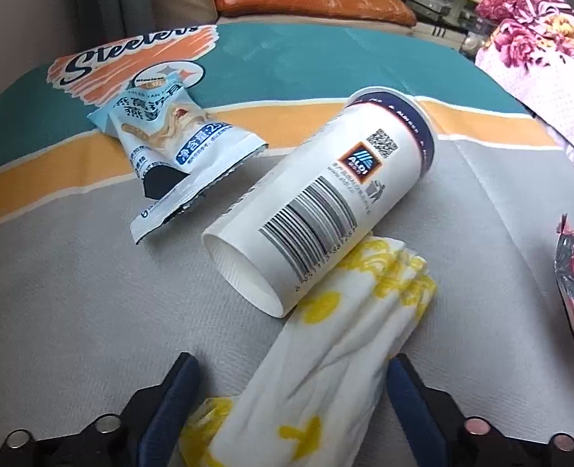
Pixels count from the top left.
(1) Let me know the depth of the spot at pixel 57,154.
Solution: approximately 7.0 in
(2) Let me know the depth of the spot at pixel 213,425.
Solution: approximately 3.7 in
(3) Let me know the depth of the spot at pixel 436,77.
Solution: approximately 11.6 in
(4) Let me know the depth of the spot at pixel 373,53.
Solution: approximately 11.8 in
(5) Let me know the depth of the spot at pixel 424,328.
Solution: approximately 5.3 in
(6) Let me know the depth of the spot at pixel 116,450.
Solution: approximately 2.4 in
